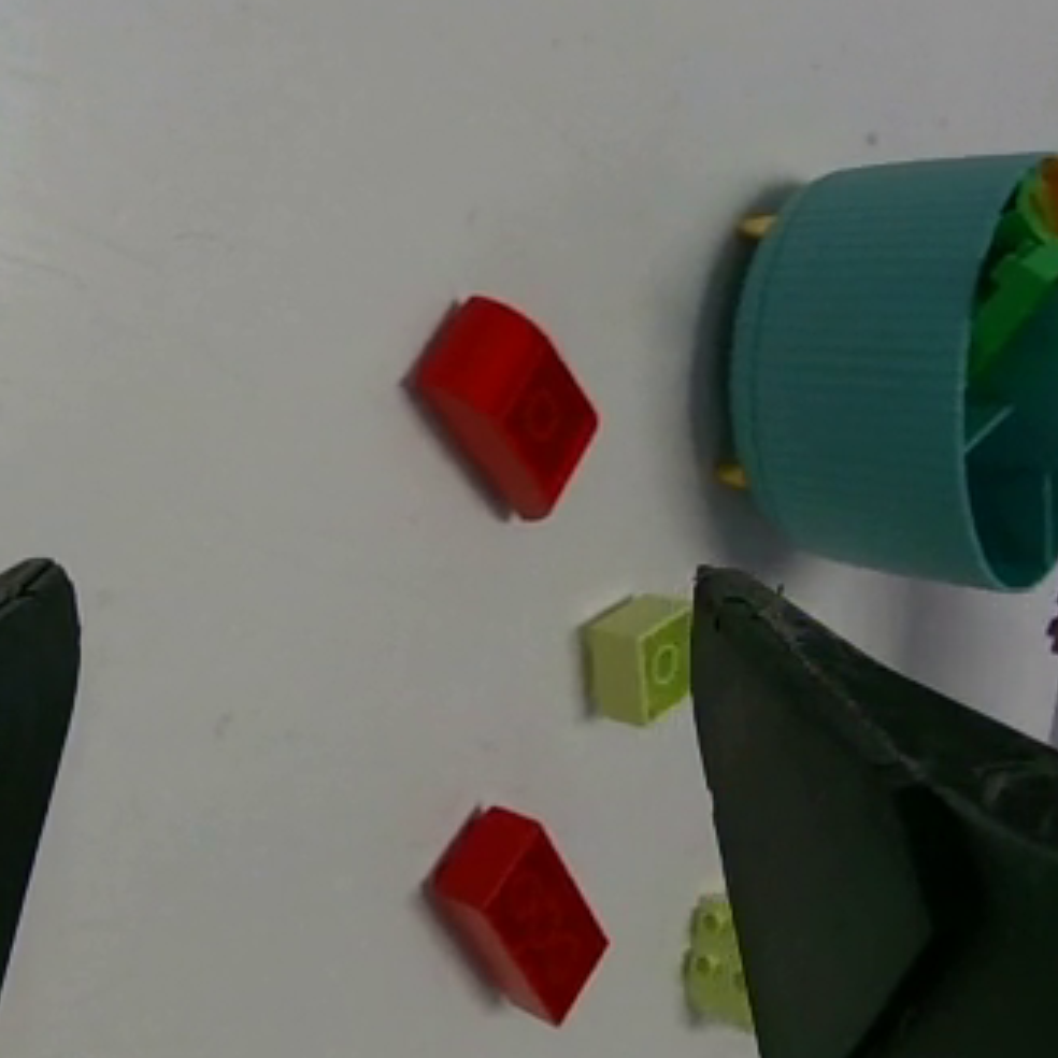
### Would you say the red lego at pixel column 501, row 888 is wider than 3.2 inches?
nope

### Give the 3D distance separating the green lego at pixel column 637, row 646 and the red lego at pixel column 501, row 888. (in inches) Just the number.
3.4

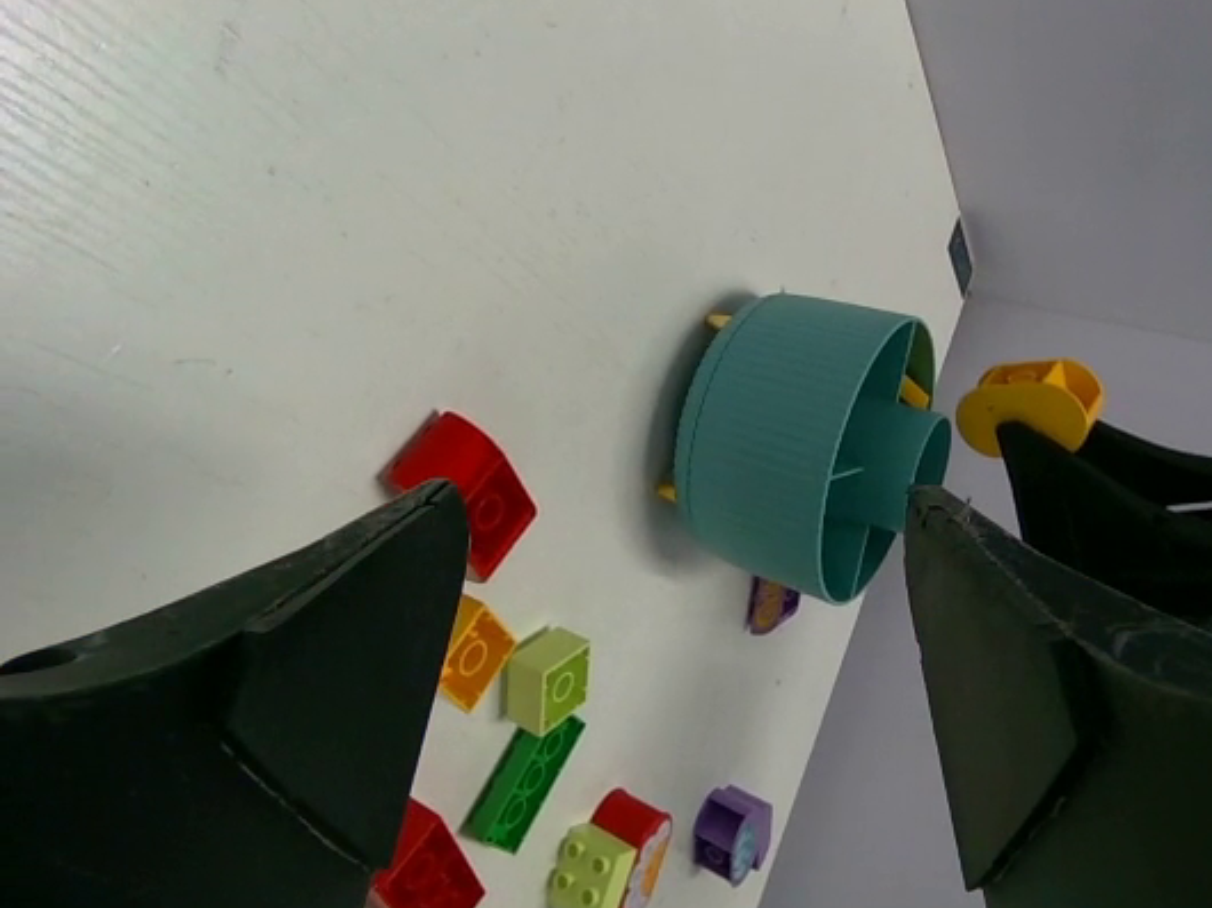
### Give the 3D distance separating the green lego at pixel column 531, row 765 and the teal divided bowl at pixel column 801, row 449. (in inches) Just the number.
7.3

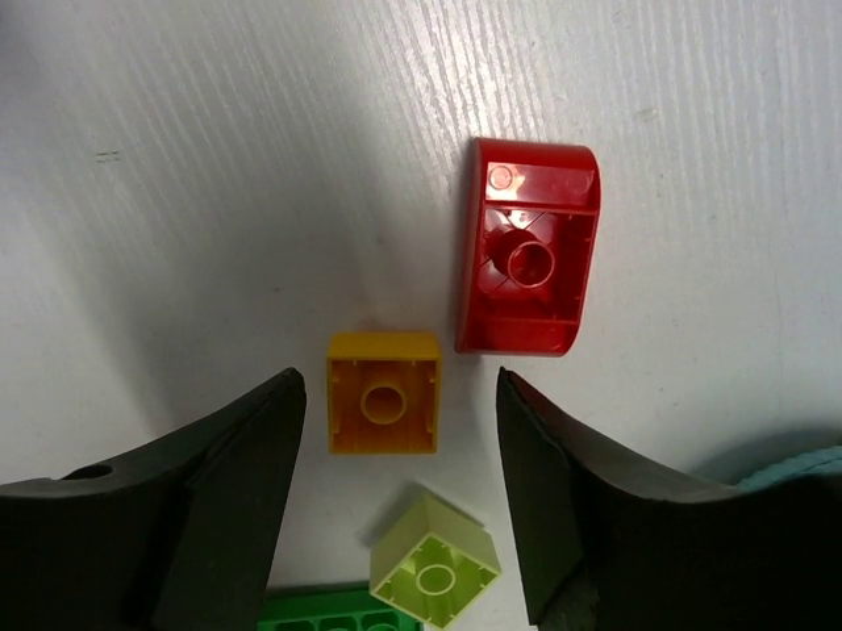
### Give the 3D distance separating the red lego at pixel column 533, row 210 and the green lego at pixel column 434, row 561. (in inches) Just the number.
4.5

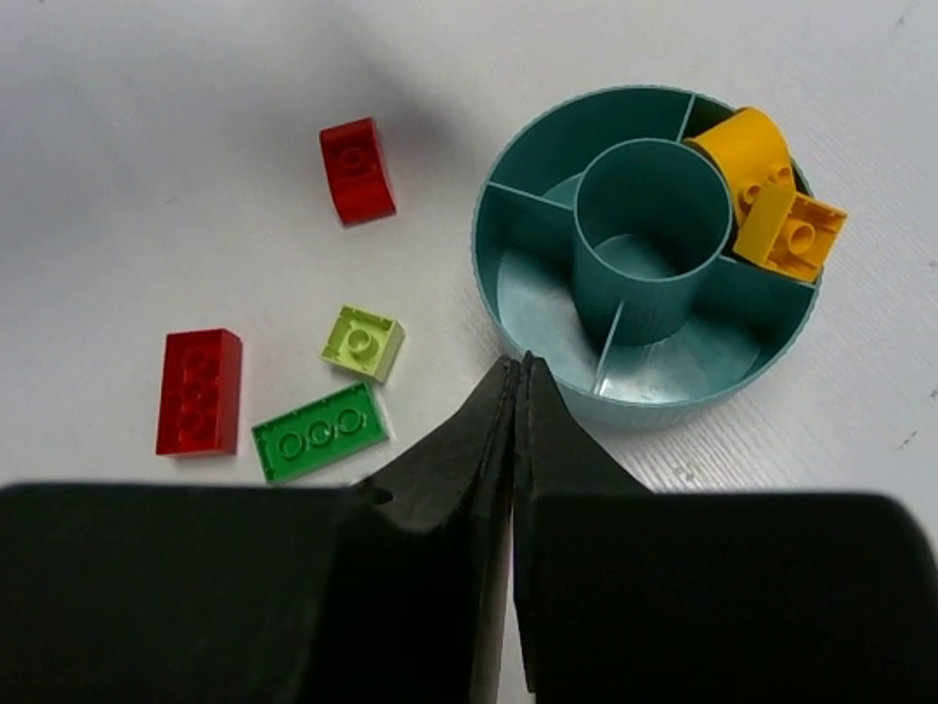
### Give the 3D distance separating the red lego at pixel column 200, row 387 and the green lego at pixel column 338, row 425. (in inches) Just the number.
2.9

